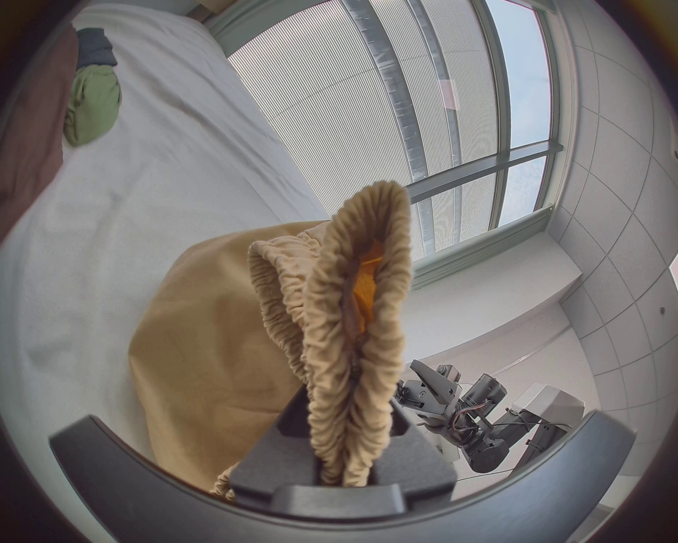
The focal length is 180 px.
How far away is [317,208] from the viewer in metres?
1.028

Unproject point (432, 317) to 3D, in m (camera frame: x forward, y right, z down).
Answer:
(1.830, 1.020, 0.502)

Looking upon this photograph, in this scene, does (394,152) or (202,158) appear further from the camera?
(394,152)

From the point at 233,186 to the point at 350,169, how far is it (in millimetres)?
1045

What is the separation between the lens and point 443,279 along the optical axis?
197.5cm

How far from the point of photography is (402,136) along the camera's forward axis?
1.035m

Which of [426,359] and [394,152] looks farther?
[426,359]

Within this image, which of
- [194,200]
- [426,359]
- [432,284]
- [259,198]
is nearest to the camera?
[194,200]

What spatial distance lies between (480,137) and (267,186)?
1678 mm

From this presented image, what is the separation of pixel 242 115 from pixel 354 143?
0.778 metres

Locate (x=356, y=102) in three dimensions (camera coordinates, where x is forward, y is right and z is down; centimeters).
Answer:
(84.0, 10.5, -100.1)

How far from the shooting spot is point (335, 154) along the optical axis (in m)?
1.080

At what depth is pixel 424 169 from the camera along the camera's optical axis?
48.92 inches

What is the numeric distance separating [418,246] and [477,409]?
169.1 cm

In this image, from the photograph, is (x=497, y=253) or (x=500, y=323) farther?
(x=497, y=253)

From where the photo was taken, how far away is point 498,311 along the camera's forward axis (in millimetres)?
1530

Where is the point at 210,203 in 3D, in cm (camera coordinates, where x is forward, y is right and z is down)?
(26.1, -21.9, -11.6)

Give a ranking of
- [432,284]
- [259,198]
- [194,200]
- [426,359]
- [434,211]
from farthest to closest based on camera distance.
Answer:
[432,284] → [426,359] → [434,211] → [259,198] → [194,200]

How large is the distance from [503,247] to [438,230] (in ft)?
3.492

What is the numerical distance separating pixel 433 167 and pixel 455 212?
0.497 m

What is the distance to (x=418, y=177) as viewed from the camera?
1301mm

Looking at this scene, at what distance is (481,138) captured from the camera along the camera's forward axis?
1031 mm

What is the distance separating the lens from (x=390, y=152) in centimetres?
111.4
